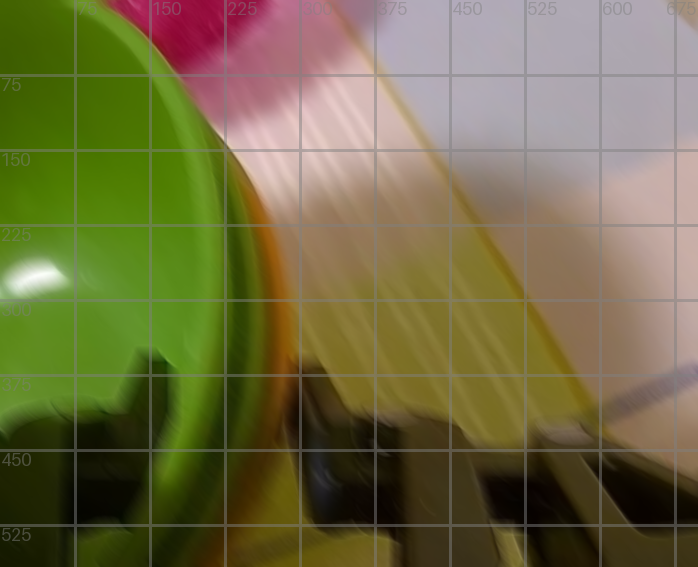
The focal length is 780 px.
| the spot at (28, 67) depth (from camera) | 15 centimetres |
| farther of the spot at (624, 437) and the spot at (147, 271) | The spot at (624, 437) |
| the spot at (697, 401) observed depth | 25 centimetres |
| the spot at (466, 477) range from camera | 9 centimetres |
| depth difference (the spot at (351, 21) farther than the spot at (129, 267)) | 16 centimetres |
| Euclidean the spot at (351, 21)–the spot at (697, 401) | 21 centimetres |
